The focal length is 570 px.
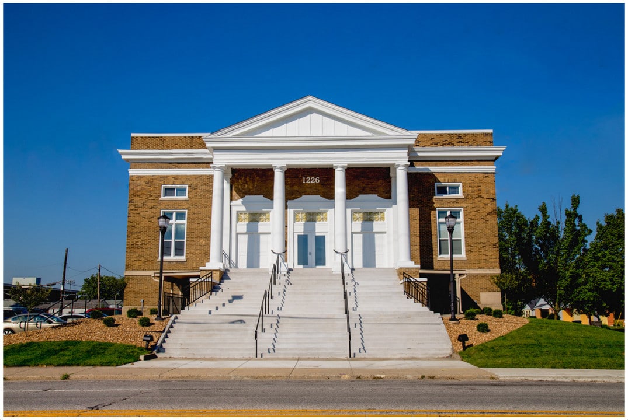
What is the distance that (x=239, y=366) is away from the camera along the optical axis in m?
15.2

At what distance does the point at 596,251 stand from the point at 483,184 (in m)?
11.7

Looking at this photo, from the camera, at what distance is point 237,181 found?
2936cm

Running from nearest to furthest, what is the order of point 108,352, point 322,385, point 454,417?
1. point 454,417
2. point 322,385
3. point 108,352

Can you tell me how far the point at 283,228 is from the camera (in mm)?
26312

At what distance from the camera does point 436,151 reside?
1129 inches

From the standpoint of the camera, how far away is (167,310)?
89.7 feet

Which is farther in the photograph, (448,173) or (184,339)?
(448,173)

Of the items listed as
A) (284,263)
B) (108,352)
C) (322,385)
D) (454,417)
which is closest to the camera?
(454,417)

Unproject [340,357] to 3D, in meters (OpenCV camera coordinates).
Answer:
(0.82, 4.50, 17.30)

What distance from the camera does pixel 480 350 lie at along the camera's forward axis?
17422 mm

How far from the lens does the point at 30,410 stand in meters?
9.16

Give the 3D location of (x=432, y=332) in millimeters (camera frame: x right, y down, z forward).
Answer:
(3989, 4137, 19172)

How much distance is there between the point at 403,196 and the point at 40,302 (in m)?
18.3

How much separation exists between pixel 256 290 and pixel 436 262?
31.1 feet

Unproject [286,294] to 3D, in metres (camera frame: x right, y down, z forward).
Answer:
(-1.11, 3.44, 22.95)

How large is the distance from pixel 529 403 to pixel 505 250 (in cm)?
3818

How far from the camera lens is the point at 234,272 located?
2603cm

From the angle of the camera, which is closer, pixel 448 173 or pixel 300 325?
pixel 300 325

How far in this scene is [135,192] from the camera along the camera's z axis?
29.0 meters

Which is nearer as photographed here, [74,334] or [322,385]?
[322,385]

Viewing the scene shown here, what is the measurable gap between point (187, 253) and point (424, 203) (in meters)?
12.2

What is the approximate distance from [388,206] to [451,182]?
3.44 metres
